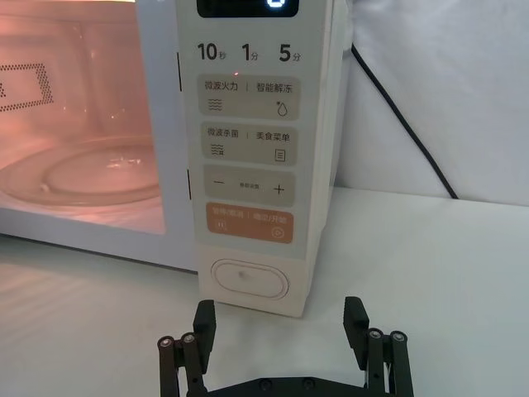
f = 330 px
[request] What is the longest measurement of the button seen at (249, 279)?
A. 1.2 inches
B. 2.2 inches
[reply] B. 2.2 inches
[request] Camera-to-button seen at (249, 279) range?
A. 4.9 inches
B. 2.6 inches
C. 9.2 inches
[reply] C. 9.2 inches
